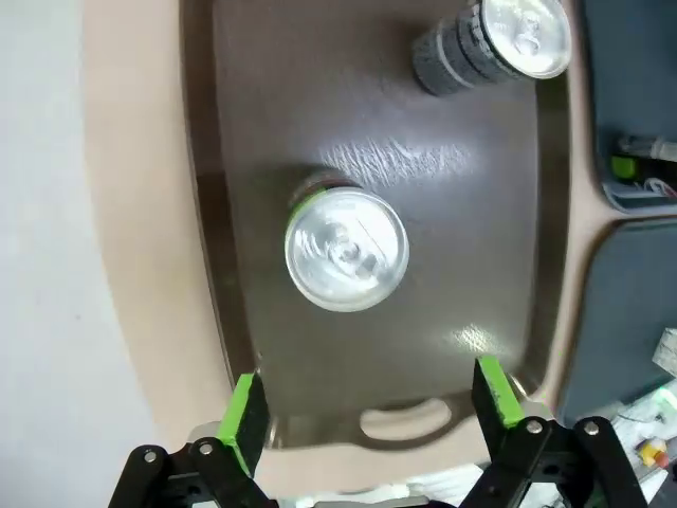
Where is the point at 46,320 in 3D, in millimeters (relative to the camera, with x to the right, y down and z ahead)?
(-264, 55, 272)

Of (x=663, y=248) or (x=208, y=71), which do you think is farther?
(x=663, y=248)

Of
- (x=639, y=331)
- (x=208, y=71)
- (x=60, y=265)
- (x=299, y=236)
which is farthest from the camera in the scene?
(x=639, y=331)

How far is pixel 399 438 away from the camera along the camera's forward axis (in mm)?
319

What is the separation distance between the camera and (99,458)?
0.330m

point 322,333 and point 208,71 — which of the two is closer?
point 208,71

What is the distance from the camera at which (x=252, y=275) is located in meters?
0.280

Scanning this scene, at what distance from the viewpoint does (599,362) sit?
1.220 feet

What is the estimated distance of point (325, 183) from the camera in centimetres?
26.6

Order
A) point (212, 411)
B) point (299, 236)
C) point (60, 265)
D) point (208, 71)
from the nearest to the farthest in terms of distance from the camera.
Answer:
point (299, 236) < point (208, 71) < point (60, 265) < point (212, 411)

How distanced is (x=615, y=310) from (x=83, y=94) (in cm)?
55.0

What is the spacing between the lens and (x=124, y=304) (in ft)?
0.906

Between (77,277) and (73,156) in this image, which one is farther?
(77,277)

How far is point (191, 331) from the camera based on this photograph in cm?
29.1

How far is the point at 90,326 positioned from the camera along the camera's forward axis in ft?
0.915

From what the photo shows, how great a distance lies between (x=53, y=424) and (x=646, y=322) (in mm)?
715

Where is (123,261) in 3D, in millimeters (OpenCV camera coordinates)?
(-167, 2, 266)

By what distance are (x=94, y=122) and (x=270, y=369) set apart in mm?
241

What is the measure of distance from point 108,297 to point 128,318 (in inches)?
0.93

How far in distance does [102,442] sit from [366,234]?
0.372m

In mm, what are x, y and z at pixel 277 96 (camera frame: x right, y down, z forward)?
(-41, -111, 244)

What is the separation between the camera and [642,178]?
0.260 metres

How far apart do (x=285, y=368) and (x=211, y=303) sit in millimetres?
82
